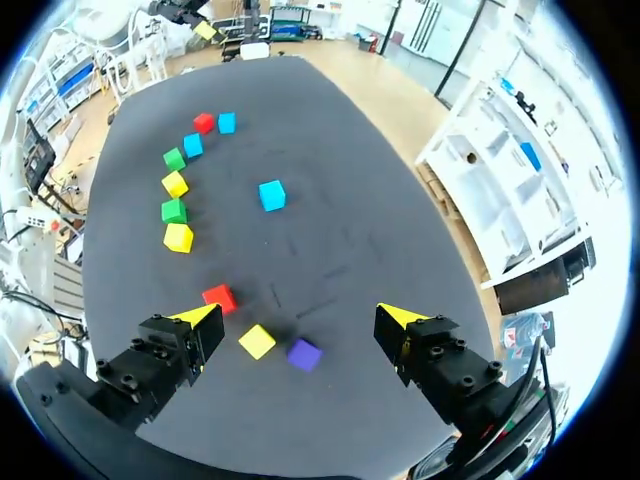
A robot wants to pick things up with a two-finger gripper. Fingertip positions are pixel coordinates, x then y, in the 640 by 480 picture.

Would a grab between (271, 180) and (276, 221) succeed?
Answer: Yes

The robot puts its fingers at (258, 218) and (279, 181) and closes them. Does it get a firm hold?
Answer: Yes

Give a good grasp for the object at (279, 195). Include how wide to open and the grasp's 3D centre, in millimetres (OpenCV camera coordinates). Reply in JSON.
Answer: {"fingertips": [[255, 204], [288, 195]], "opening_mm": 52, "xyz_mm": [-52, -50, 309]}

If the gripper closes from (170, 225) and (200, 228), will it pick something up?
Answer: No

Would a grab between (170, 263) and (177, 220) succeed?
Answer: No

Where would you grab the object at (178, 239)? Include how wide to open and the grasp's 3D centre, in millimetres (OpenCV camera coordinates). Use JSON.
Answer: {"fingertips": [[169, 257], [194, 226]], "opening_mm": 59, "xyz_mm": [-178, 11, 263]}

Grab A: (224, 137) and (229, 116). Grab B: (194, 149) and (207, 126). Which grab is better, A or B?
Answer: A

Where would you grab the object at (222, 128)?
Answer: [[215, 127], [240, 125]]

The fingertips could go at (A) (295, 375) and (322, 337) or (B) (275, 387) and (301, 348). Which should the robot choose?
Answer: A

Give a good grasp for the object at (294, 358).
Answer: [[283, 341], [320, 363]]

